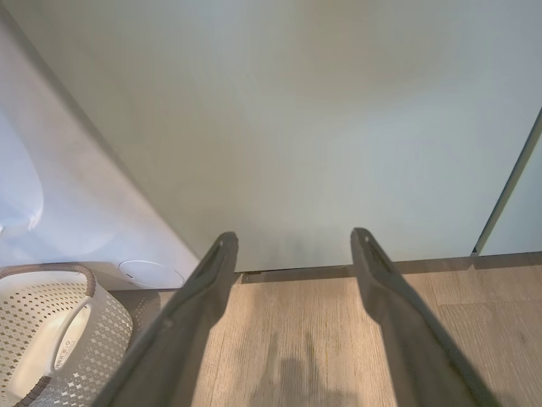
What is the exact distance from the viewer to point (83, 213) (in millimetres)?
382

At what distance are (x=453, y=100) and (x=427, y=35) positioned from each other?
6.3cm

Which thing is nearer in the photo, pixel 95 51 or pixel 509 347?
pixel 95 51

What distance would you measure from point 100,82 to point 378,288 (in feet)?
0.88

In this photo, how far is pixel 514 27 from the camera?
175 millimetres

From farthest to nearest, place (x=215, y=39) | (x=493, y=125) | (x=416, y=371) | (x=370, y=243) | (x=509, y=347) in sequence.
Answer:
1. (x=509, y=347)
2. (x=493, y=125)
3. (x=215, y=39)
4. (x=370, y=243)
5. (x=416, y=371)

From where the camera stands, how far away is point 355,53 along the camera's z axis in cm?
20.1

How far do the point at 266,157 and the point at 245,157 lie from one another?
0.84 inches

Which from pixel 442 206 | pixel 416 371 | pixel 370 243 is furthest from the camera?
pixel 442 206

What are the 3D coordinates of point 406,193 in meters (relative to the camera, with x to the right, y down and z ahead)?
(0.156, -0.011, 0.302)

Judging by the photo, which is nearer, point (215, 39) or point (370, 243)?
point (370, 243)

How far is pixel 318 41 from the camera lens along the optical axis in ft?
0.65

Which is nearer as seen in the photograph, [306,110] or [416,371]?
[416,371]

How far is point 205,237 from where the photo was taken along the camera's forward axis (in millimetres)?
398

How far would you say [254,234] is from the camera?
385 mm

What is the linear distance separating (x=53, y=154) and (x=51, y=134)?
29mm

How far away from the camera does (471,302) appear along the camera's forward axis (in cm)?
42.0

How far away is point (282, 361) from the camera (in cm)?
43.7

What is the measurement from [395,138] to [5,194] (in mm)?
512

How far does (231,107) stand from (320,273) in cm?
37.8

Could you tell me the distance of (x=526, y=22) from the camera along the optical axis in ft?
0.56

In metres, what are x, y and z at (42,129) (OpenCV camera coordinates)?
(-0.225, -0.073, 0.280)

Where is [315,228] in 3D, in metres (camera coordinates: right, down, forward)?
(0.059, 0.035, 0.362)
